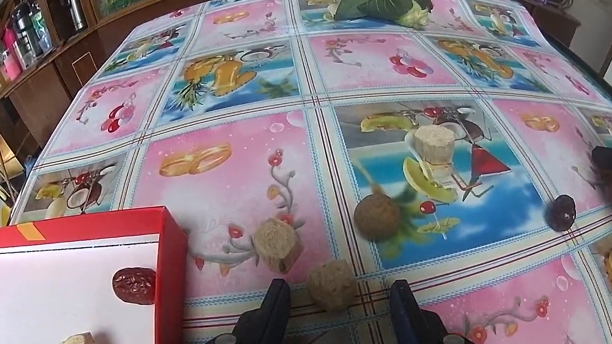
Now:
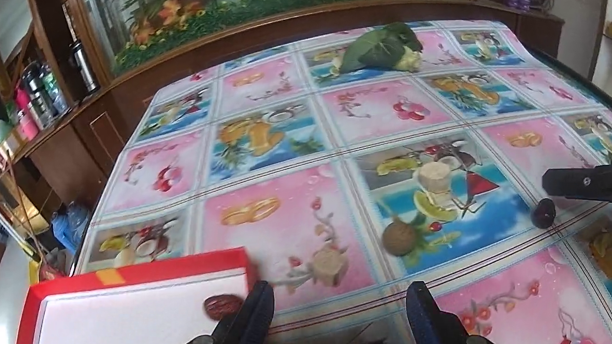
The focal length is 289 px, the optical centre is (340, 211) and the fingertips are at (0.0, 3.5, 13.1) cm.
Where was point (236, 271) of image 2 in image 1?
[152, 237]
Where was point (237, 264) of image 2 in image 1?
[155, 228]
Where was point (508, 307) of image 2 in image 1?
[510, 330]
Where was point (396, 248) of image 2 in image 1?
[372, 230]
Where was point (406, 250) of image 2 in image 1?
[384, 235]
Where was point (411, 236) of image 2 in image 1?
[394, 216]
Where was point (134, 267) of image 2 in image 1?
[55, 221]
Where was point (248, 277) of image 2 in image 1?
[167, 247]
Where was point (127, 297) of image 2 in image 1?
[47, 257]
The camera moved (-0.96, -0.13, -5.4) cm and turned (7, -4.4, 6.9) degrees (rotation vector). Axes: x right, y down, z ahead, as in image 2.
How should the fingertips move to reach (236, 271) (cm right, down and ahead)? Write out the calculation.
Same point in image 1: (152, 237)
Lens distortion: too large to triangulate
Depth ~ 18.5 cm
Right of the camera ~ -7.0 cm
Down from the camera ~ 4.1 cm
From the fingertips = (right, down, depth) - fingertips = (-7.0, 4.1, 18.5) - (0.0, 3.5, 13.1) = (-7.0, 0.6, 5.4) cm
Would closing now pinch that exact spot? no
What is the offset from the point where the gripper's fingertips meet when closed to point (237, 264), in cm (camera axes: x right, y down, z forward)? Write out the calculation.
Same point in image 1: (155, 228)
Lens distortion: too large to triangulate
Depth ~ 18.1 cm
Right of the camera ~ -6.8 cm
Down from the camera ~ 3.5 cm
From the fingertips = (right, down, depth) - fingertips = (-6.8, 3.5, 18.1) - (0.0, 3.5, 13.1) = (-6.8, 0.0, 5.0) cm
Would closing now pinch that exact spot? no
